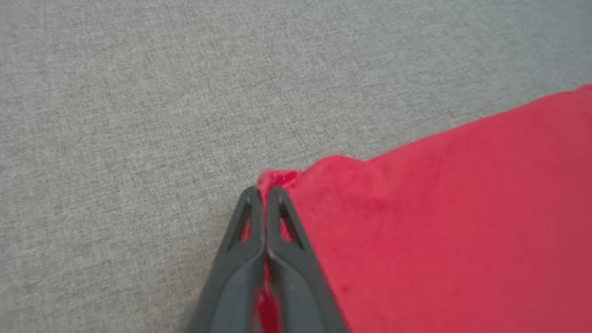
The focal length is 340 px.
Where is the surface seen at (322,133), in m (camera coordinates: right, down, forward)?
(0.011, -0.014, 0.143)

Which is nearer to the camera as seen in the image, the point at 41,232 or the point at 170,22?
the point at 41,232

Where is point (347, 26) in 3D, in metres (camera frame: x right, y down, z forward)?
(0.026, -0.071, 0.177)

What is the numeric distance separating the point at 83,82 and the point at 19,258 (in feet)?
0.241

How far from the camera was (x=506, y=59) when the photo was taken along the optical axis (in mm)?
186

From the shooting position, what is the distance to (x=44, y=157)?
11.9cm

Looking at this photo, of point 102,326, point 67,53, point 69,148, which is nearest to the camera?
point 102,326

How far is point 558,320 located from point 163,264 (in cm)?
13.7

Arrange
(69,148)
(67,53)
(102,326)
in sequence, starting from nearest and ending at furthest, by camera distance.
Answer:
(102,326) → (69,148) → (67,53)

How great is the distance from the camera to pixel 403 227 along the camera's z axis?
0.128 m

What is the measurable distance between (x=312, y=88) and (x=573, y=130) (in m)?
0.123

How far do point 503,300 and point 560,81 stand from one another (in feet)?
0.427

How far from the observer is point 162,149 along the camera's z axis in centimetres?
12.8

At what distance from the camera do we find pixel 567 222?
5.57 inches

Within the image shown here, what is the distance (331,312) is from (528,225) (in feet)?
0.367

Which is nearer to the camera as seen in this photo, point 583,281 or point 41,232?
point 41,232

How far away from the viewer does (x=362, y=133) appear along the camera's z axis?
14.6 cm

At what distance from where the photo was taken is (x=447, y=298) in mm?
118

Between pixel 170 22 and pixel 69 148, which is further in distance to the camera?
pixel 170 22

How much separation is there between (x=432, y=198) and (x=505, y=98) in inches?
2.96

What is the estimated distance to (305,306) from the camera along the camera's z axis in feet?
0.217

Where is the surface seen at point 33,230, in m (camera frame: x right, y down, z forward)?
(-0.087, 0.021, 0.106)

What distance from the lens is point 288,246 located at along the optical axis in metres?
0.080
